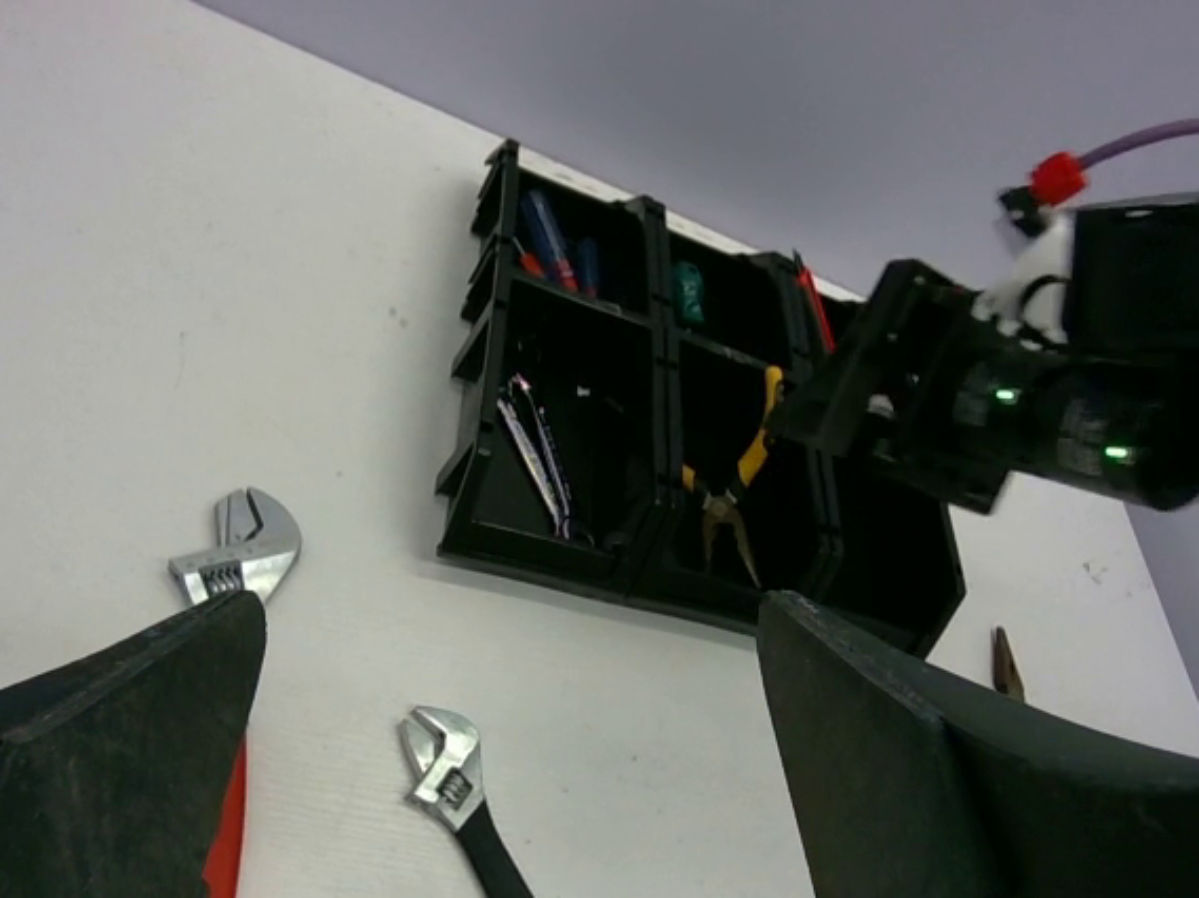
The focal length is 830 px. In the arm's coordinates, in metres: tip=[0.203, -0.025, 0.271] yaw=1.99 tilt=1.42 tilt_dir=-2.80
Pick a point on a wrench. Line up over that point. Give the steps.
Wrench: at (439, 736)
Spot straight below the gripper: (275, 838)
Offset right in the picture ≈ 0.076 m
Offset up in the picture ≈ 0.055 m
Picture right, in the arm's axes = (cos(yaw), sin(yaw)) = (cos(1.99), sin(1.99)) = (-0.407, 0.913)
Picture up, in the arm's axes = (-sin(yaw), cos(yaw)) = (-0.913, -0.407)
Move = offset right × picture right + offset up × picture up = 0.076 × (-0.407, 0.913) + 0.055 × (-0.913, -0.407) = (-0.081, 0.047) m
Goal = tip + move = (0.203, -0.025) + (-0.081, 0.047) = (0.122, 0.022) m
Distance to move = √((-0.081)² + 0.047²) = 0.094 m
Lined up before the move (within 0.02 m)? 0.094 ≥ 0.02, so no
